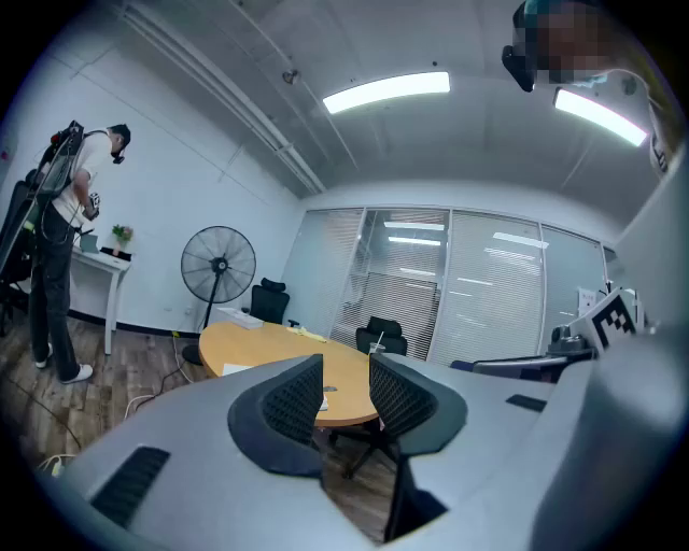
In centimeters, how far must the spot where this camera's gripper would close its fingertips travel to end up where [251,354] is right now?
63.4

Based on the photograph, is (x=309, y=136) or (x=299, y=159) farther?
(x=309, y=136)

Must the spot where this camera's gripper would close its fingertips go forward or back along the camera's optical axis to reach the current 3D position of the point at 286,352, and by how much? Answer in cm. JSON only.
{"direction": "forward", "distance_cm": 60.1}

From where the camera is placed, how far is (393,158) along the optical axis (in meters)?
2.144

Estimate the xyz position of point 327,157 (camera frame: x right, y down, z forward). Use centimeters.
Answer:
(-29.7, -198.2, 239.1)

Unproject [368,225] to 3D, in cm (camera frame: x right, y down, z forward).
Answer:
(30.5, -64.4, 205.8)

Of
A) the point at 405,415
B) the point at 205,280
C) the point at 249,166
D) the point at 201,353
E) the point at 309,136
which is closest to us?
the point at 405,415

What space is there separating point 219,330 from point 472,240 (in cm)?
219.4

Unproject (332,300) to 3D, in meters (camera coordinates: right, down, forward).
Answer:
(-0.159, 0.316, 1.927)

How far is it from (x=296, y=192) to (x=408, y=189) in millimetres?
1903

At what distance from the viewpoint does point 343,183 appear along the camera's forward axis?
2430 millimetres

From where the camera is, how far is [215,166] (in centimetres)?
146.0

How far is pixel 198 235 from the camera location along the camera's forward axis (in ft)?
4.028

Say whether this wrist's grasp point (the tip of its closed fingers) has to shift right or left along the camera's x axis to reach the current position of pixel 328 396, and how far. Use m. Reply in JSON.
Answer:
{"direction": "left", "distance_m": 0.061}

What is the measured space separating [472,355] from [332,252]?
195.1 centimetres

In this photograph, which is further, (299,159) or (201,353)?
(299,159)

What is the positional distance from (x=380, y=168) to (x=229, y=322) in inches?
104.33

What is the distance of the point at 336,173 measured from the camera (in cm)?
257.0

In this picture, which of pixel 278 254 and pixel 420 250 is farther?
pixel 278 254

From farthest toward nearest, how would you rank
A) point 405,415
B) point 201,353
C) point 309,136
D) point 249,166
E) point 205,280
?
point 309,136, point 249,166, point 205,280, point 201,353, point 405,415

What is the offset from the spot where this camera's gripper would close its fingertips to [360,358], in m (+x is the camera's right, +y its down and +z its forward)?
(0.084, 0.475, 0.836)

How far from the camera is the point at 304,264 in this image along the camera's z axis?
2.289 meters

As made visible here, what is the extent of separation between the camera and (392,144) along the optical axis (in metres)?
2.141

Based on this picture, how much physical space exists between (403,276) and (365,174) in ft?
5.585

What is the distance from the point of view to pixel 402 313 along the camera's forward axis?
5.254 ft

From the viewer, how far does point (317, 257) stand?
2222 mm

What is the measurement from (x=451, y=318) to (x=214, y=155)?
322.2 cm
